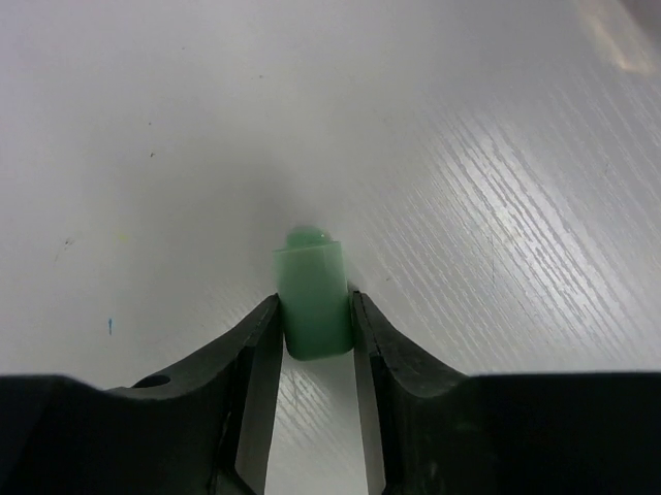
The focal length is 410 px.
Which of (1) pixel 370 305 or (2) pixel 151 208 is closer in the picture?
(1) pixel 370 305

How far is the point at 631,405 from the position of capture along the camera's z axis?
33 millimetres

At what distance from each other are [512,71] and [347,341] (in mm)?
106

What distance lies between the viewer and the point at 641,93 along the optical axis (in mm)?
133

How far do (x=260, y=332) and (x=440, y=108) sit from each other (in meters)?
0.094

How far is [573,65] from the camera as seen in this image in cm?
13.3

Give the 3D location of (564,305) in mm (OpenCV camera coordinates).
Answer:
(83, 20, 145)

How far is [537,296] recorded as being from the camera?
145 mm

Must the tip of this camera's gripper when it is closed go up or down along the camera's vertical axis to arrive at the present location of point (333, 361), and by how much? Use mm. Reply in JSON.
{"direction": "down", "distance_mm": 23}

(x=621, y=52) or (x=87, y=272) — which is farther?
(x=87, y=272)

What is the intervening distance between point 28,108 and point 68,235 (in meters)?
0.048

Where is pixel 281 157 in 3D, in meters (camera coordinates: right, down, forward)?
(-0.018, -0.033, 0.144)

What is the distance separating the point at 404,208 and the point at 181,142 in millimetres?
83

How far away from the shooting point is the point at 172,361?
0.159 metres

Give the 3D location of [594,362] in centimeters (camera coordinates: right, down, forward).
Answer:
(9.5, 4.1, 14.7)

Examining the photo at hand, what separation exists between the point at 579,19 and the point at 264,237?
5.02 inches

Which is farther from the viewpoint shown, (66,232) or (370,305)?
(66,232)

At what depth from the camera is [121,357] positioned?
16.0cm

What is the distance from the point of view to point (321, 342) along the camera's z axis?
0.456 ft

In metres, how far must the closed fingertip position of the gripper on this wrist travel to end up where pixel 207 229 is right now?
0.049

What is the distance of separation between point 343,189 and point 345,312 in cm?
4.3

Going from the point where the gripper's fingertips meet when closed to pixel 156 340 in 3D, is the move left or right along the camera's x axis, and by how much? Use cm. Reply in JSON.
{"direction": "left", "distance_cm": 6.3}

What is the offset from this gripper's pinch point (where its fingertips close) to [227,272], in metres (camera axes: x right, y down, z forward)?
(-0.034, -0.011, 0.003)

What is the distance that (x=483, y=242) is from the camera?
14.3cm

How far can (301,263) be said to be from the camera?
0.446 feet
